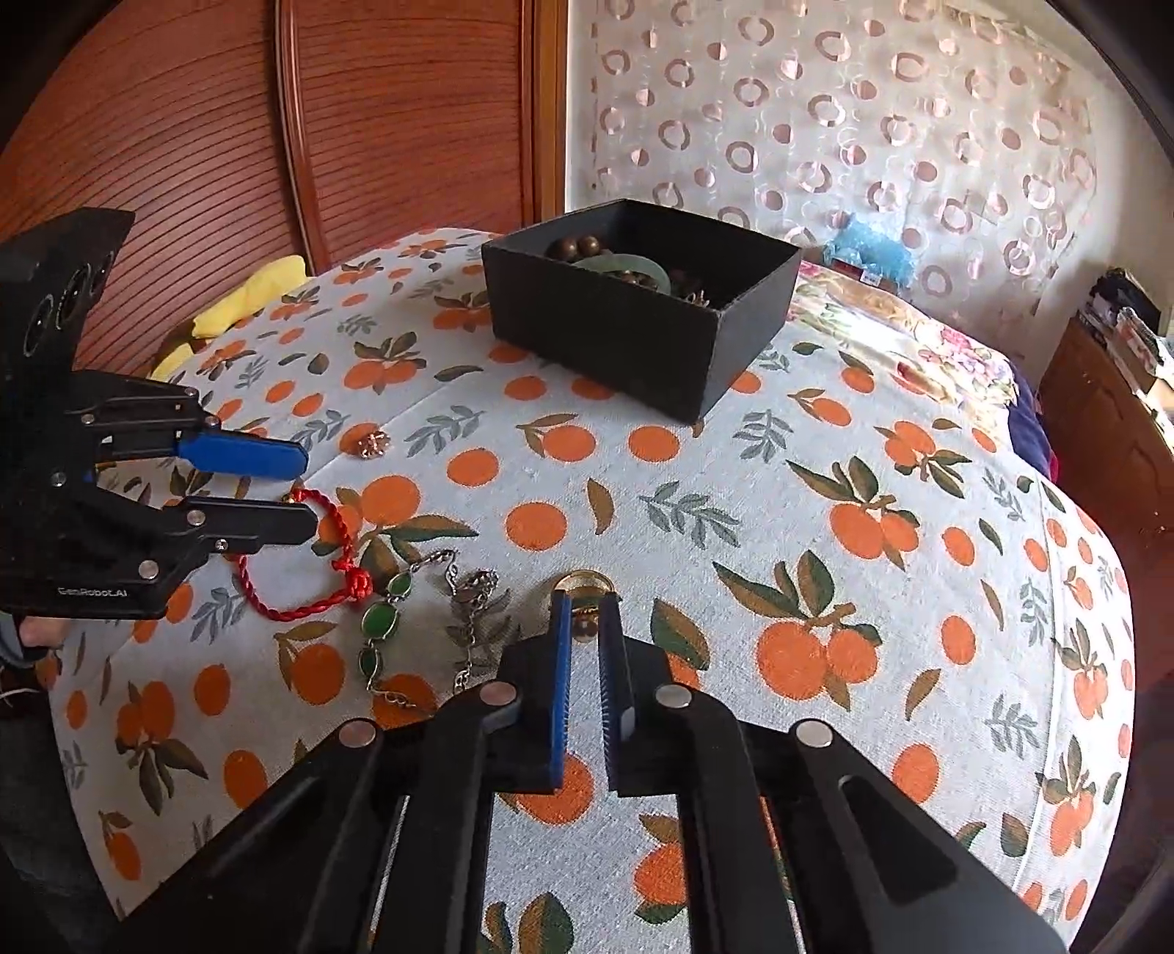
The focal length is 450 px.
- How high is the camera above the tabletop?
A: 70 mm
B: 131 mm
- B
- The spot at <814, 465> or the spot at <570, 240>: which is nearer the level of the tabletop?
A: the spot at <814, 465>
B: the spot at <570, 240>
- A
